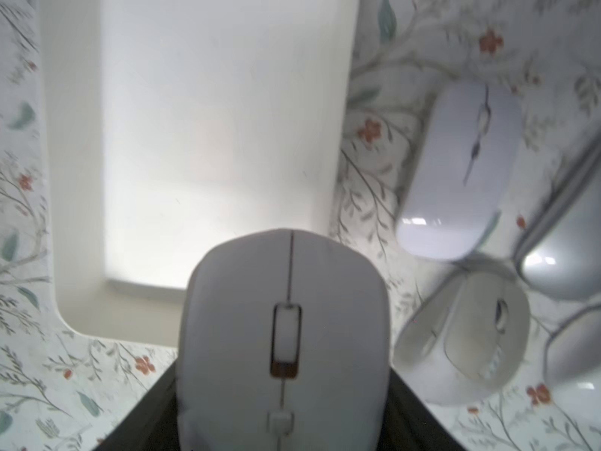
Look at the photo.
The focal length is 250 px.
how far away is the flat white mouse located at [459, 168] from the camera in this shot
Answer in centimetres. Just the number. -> 17.2
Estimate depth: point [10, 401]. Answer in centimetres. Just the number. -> 23.2
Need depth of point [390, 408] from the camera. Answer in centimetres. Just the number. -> 8.2
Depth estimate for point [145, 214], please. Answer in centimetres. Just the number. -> 19.5
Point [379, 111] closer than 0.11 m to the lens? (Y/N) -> N
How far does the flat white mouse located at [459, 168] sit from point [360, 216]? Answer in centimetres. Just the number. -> 6.9
